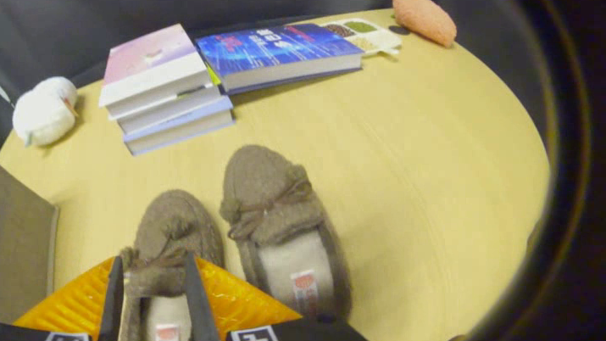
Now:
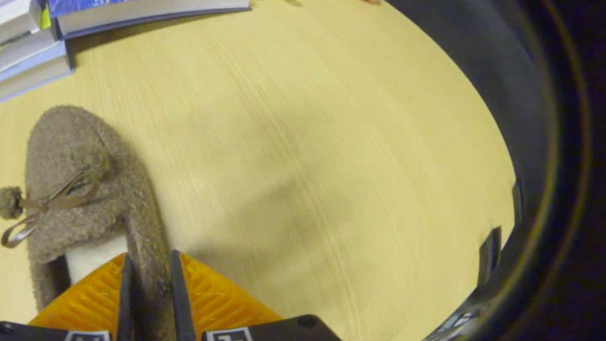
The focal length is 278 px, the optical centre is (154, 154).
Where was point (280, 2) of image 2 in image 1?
[382, 60]
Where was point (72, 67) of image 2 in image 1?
[233, 118]
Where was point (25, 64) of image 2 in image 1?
[198, 112]
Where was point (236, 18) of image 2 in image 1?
[354, 76]
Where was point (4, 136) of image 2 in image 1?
[180, 171]
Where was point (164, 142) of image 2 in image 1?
[318, 177]
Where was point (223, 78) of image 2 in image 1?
[354, 128]
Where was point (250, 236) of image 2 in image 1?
[380, 243]
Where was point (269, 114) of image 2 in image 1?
[388, 155]
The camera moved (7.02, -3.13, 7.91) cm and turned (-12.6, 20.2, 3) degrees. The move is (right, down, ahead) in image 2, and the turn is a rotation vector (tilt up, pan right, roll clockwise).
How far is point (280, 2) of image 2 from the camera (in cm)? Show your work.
In image 1: (382, 60)
Lens distortion: too large to triangulate
Estimated depth ≈ 33.4 cm
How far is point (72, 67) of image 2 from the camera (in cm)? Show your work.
In image 1: (233, 118)
Lens distortion: too large to triangulate
Estimated depth ≈ 30.4 cm
